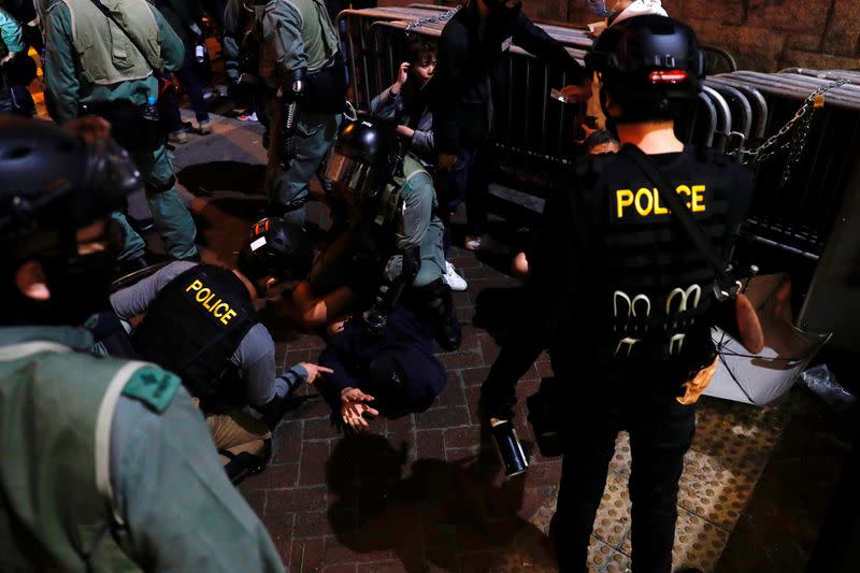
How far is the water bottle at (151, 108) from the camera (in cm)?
492.6
